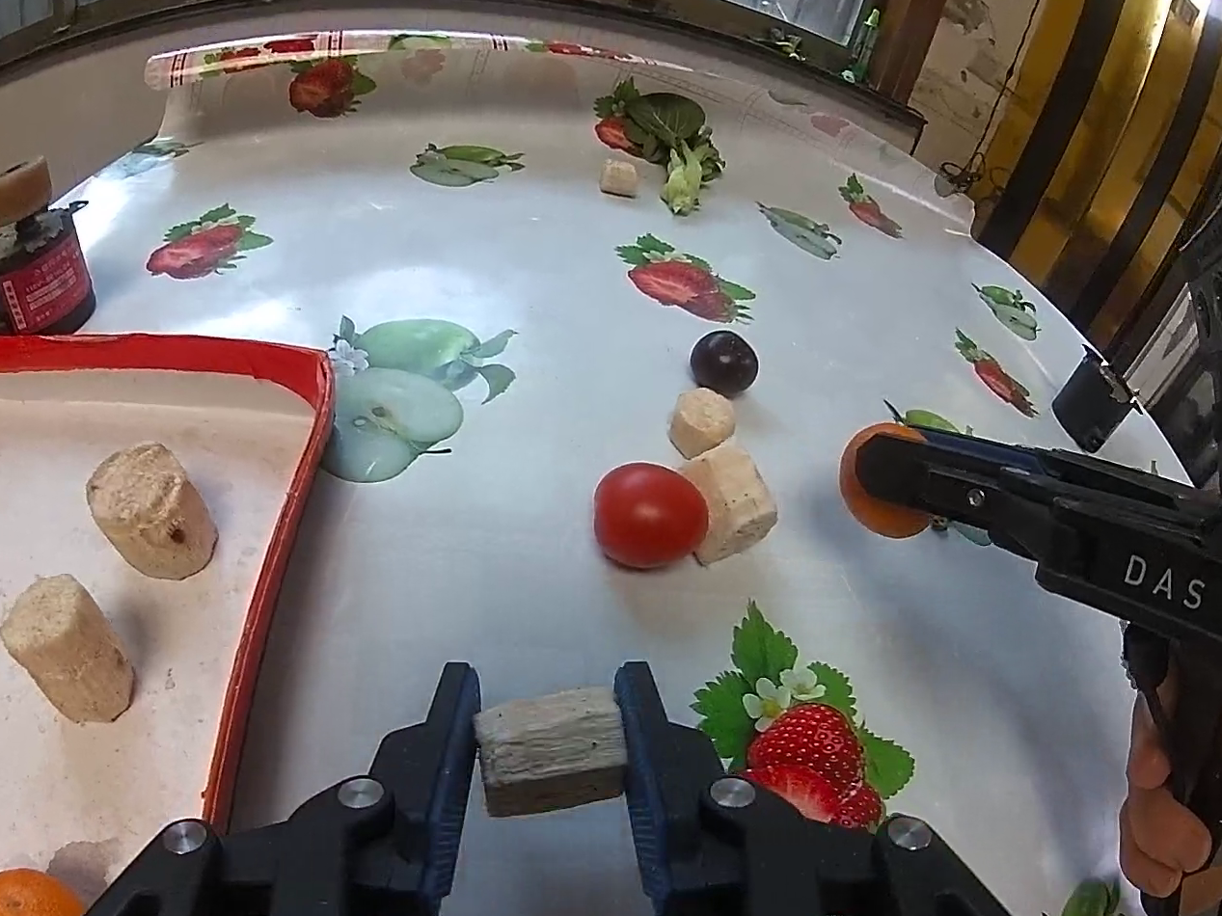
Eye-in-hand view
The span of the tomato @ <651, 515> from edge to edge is 35 millimeters.
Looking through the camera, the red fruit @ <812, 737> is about 158 millimeters away.
